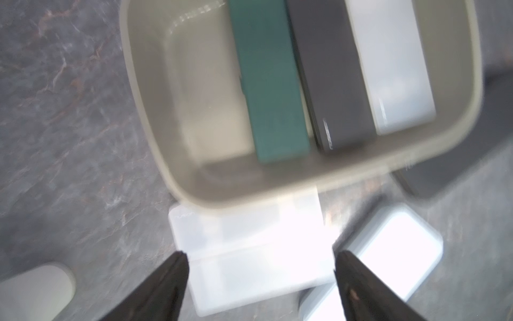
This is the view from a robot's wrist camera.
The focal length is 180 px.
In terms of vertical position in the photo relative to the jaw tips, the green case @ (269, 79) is further up.
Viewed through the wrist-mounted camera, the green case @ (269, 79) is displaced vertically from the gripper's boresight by 0.069 m up.
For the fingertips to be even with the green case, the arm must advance 0.174 m.
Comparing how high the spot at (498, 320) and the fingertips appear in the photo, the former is lower.
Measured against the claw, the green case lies right.
